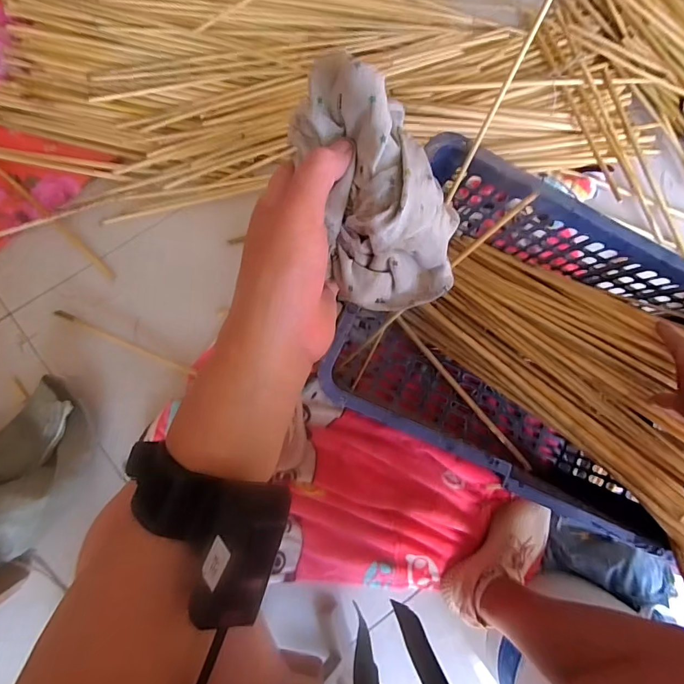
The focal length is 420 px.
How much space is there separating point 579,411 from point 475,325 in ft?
0.604

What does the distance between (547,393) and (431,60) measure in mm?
635

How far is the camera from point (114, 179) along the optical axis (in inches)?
28.69

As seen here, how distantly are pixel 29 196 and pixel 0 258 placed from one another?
11.8 cm

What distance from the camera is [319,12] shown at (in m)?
0.761

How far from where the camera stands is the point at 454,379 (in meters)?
0.742

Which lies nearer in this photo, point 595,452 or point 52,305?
point 595,452

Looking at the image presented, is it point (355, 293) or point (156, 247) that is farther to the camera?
point (156, 247)

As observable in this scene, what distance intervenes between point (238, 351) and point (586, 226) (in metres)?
0.483

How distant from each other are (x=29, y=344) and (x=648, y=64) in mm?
1221

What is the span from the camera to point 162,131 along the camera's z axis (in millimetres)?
739

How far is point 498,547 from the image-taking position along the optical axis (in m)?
0.726

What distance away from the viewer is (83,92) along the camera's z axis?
72.7 cm

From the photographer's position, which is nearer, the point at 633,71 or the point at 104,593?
the point at 104,593

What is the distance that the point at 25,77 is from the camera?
0.726 metres

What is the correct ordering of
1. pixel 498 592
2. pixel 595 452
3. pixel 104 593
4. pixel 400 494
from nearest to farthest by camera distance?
pixel 104 593 → pixel 595 452 → pixel 498 592 → pixel 400 494

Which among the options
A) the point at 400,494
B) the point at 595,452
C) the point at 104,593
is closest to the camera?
the point at 104,593

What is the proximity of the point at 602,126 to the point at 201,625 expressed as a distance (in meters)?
0.954

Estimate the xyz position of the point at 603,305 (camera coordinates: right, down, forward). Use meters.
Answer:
(0.362, -0.051, 0.581)

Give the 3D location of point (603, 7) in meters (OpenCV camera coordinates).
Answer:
(0.498, -0.634, 0.795)

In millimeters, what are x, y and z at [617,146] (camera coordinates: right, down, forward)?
(505, -358, 769)

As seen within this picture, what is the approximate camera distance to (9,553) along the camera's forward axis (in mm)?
654

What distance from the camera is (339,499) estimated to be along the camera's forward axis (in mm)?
734
